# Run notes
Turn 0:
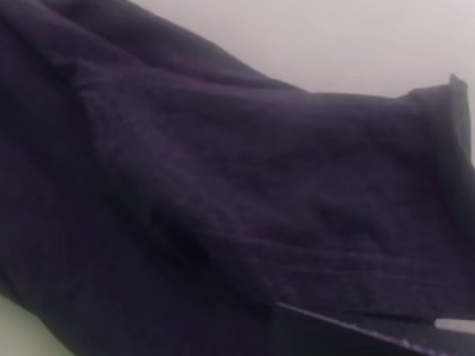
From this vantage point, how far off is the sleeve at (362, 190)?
Approximately 7.9 in
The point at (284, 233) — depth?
Approximately 7.6 in
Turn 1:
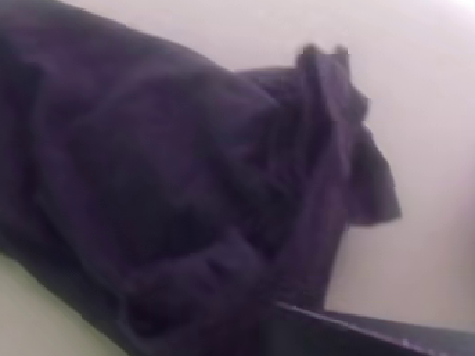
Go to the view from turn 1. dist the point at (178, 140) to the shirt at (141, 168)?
Approximately 1.0 in
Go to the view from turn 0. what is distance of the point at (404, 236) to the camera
Approximately 7.7 in
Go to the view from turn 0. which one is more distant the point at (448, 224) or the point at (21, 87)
The point at (21, 87)
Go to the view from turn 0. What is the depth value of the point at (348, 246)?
Approximately 7.6 in
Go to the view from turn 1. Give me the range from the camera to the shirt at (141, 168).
Approximately 9.7 in
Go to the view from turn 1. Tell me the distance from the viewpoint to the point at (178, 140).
Approximately 10.0 in
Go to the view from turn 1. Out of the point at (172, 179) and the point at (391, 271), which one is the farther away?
The point at (391, 271)
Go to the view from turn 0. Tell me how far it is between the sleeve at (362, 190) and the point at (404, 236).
Approximately 1.1 in
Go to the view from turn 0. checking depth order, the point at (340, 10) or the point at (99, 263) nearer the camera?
The point at (99, 263)
